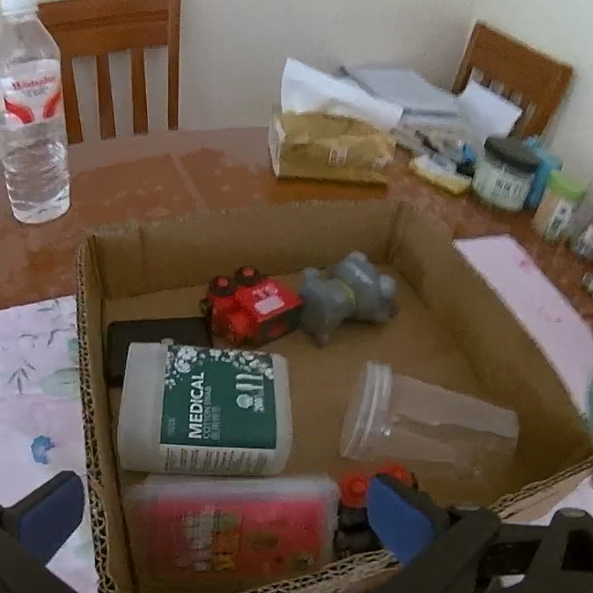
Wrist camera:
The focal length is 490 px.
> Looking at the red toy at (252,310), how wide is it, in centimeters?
Approximately 5.7cm
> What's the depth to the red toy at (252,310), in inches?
Approximately 12.0in
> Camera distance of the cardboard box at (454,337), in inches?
Approximately 12.8in
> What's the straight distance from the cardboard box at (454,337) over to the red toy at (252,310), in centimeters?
Approximately 14.9cm
